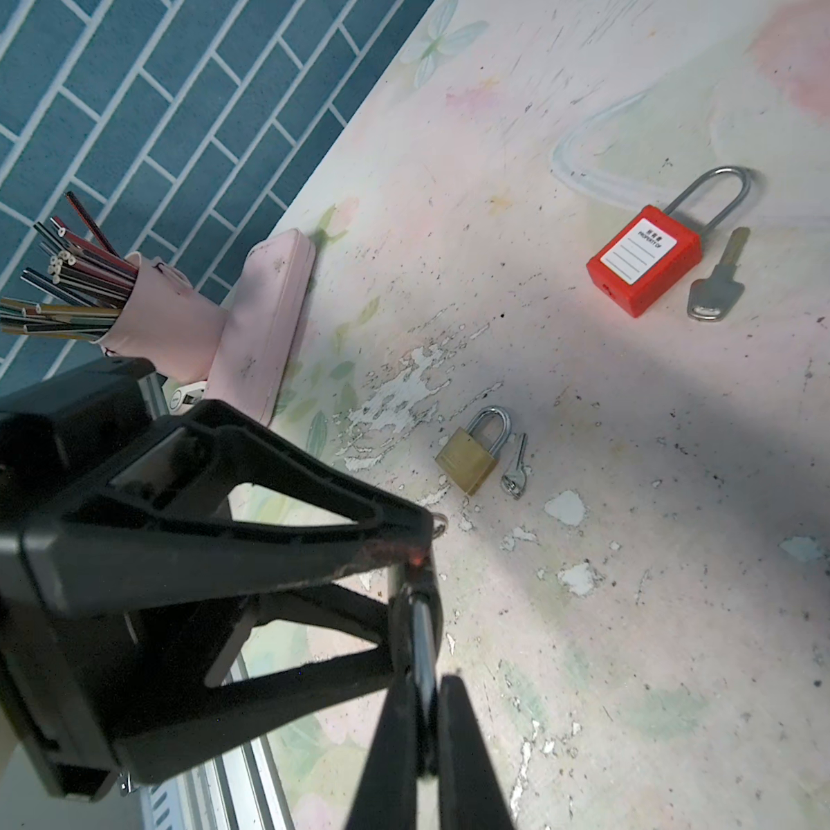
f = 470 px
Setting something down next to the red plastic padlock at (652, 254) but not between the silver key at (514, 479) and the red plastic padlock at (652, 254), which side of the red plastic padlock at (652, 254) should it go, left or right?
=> right
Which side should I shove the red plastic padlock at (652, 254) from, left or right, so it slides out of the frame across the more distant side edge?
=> right
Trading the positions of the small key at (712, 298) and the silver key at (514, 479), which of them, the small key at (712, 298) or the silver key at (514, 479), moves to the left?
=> the small key
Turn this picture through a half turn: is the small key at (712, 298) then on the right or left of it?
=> left
